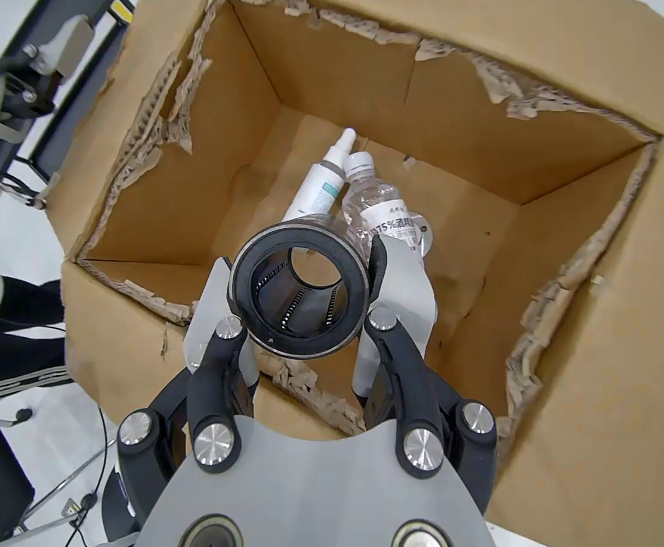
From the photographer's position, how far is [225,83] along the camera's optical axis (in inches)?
8.85

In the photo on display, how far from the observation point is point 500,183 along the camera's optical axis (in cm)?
26.7

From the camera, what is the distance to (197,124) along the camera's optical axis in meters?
0.22

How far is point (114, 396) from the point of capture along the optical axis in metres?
0.21

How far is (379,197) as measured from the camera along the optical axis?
0.25 meters

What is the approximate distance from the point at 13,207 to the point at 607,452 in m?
2.09

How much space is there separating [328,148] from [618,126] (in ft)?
0.82

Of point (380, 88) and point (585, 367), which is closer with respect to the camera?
point (585, 367)

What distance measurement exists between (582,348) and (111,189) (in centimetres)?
30.7

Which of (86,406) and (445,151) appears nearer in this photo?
(445,151)

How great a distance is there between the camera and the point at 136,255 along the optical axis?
0.23 m

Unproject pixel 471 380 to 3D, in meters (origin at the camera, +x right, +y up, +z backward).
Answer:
(0.102, -0.081, -0.217)

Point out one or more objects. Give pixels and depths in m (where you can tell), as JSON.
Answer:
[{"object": "clear plastic bottle", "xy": [376, 202]}, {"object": "box", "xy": [346, 65], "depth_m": 0.204}, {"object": "white spray bottle", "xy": [322, 185], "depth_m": 0.281}]

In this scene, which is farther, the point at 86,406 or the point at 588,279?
the point at 86,406

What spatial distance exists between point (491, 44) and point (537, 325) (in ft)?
0.54

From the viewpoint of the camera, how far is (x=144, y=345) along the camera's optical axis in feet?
0.60

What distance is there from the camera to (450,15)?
0.15 meters

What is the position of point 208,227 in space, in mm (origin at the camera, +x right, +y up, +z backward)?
(-136, 48, -304)
